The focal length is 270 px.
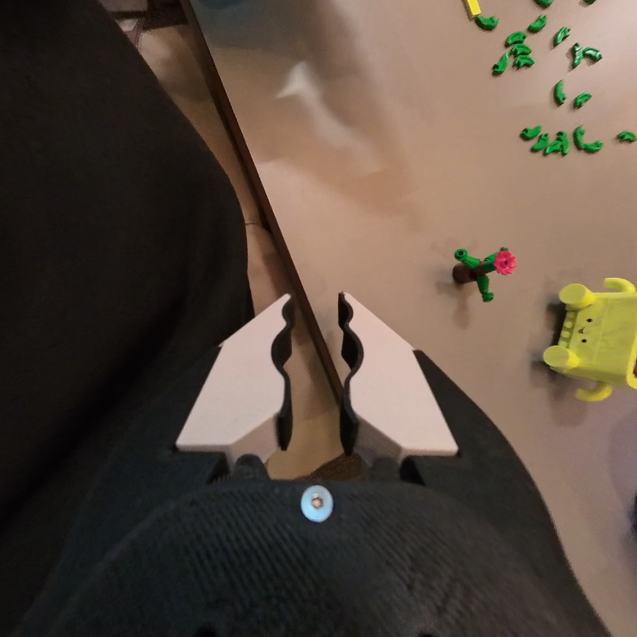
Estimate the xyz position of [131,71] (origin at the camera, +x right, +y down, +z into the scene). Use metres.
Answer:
(-0.079, -0.105, 0.113)

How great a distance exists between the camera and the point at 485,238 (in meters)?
0.204

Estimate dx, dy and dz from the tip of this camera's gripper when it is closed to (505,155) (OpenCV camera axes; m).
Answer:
(0.145, -0.112, 0.055)

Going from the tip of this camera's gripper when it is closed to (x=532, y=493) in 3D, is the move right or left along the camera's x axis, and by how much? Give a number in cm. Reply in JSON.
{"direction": "right", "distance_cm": 4.4}

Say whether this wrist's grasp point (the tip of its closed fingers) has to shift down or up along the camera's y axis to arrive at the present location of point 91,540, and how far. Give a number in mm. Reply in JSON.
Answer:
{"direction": "down", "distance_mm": 54}

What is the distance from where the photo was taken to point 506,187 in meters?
0.208

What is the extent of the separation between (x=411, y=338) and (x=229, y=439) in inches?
6.06

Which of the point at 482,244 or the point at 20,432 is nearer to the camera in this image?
the point at 20,432

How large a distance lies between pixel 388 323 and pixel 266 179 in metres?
0.124

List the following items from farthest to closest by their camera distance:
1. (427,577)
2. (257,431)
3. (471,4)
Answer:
(471,4) → (257,431) → (427,577)

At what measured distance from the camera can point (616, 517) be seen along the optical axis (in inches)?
8.87

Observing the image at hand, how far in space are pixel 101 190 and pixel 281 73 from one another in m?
0.147

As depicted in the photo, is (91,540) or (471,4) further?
(471,4)

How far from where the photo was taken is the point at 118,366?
0.322 feet

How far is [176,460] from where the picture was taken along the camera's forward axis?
0.060m

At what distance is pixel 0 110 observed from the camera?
0.079 meters

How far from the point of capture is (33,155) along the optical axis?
0.084 metres

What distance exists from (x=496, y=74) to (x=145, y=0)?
26.3cm

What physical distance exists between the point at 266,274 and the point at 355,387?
0.154 m

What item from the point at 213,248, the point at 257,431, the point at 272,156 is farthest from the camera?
the point at 272,156

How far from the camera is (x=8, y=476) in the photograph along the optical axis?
0.252ft

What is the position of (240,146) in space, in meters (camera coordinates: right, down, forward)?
(-0.053, -0.116, 0.181)

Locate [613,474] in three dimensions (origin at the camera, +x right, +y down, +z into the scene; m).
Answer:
(0.249, 0.132, 0.225)

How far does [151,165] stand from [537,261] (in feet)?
0.870

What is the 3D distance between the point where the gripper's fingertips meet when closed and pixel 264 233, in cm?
8.8

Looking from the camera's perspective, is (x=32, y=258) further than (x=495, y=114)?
No

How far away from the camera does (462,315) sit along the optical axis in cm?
19.9
